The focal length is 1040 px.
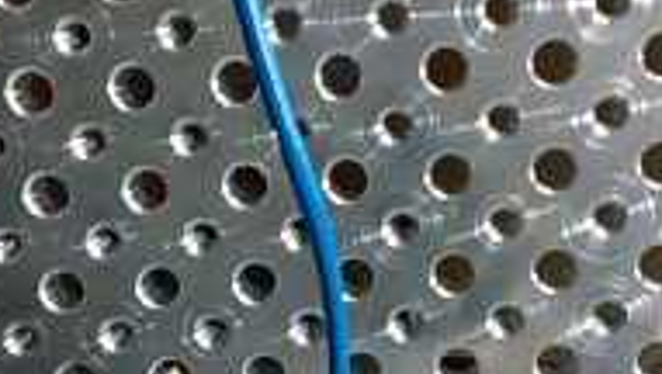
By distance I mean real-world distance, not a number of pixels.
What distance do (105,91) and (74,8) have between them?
0.053ft

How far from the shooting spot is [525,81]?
198 millimetres

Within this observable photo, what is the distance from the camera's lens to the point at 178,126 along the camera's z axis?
0.206 meters

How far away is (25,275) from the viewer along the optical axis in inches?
8.44

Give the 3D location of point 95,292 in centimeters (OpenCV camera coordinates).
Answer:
(-4.8, 2.2, 21.4)

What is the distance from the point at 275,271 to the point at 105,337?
39 mm

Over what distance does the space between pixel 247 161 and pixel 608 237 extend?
0.072 metres

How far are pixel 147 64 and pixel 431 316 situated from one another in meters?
0.074

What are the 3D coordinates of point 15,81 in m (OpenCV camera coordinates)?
(-0.061, -0.020, 0.207)

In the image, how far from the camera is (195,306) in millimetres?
213

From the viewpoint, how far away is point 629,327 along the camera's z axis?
0.206 m

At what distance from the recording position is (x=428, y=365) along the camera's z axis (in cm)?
21.1

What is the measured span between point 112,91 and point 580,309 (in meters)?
0.101

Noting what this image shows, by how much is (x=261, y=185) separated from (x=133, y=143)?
2.6 cm

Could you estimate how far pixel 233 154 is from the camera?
20.6 centimetres

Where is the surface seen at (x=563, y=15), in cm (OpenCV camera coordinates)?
(4.3, -3.1, 19.6)

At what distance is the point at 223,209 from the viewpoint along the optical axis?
208 millimetres

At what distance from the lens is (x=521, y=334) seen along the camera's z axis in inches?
8.18
